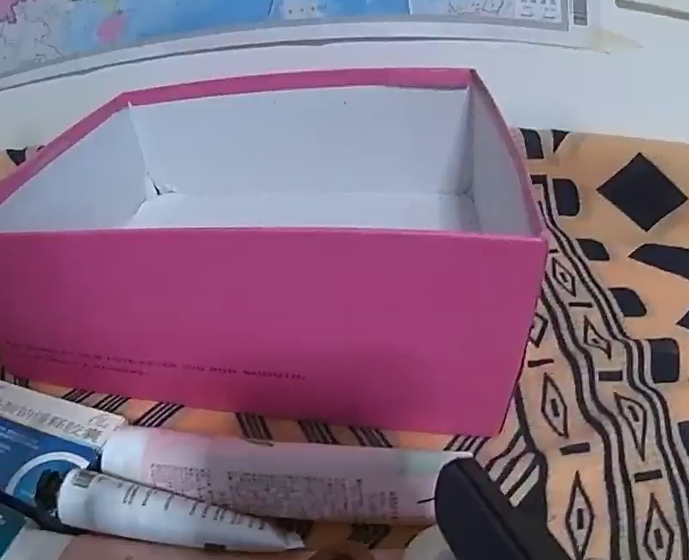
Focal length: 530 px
Input: I'm trying to figure out if pixel (166, 466) or pixel (595, 4) is closer to the camera. Which?
Output: The closer one is pixel (166, 466).
Input: depth from camera for pixel (582, 253)
Output: Maybe 14.3 inches.
Input: Give me the direct distance from pixel (582, 253) to pixel (166, 466).
Output: Straight line: 12.5 inches.
Input: Which is the far one, pixel (240, 198) or pixel (419, 288)?
Output: Farther: pixel (240, 198)
Input: How far does the camera sit from pixel (372, 417)?
Output: The camera is 9.3 inches from pixel (372, 417).
Input: What depth does the camera see pixel (348, 221) at?
Output: It's 15.6 inches away.
